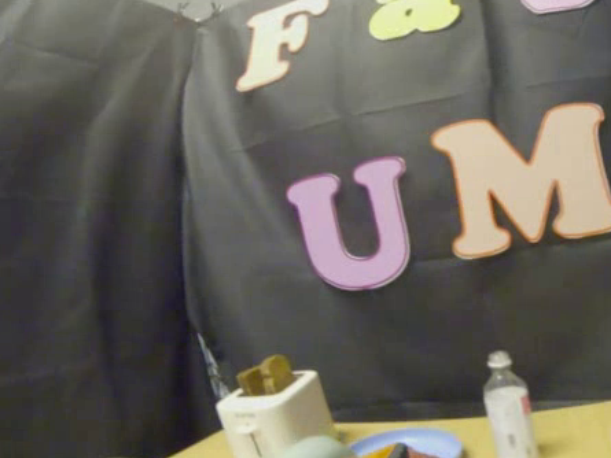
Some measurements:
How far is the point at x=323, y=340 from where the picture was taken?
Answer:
Maybe 102.8 cm.
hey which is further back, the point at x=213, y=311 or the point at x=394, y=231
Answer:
The point at x=213, y=311 is deeper.
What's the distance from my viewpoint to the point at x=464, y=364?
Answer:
The camera is 85.3 cm from the point at x=464, y=364.
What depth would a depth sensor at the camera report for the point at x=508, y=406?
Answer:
Its depth is about 49.1 cm.
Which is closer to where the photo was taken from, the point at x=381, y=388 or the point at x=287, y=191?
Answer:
The closer one is the point at x=381, y=388.
